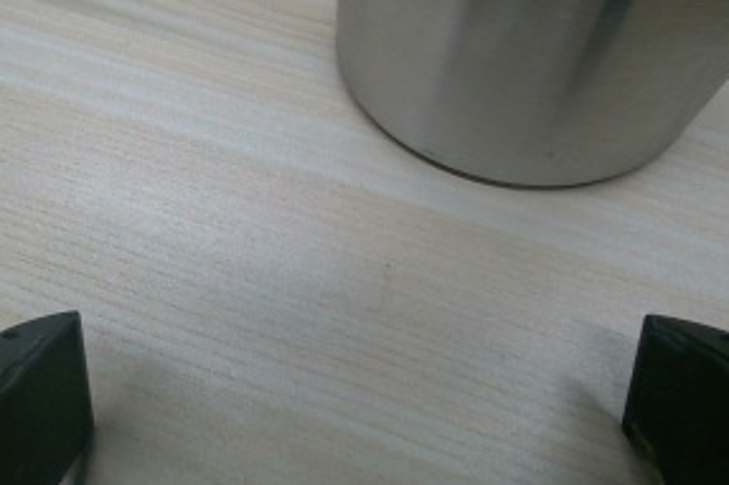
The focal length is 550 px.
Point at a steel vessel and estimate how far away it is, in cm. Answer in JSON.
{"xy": [555, 77], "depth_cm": 9.5}
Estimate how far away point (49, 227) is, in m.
0.118
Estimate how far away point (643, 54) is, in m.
0.091
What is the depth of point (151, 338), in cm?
10.6
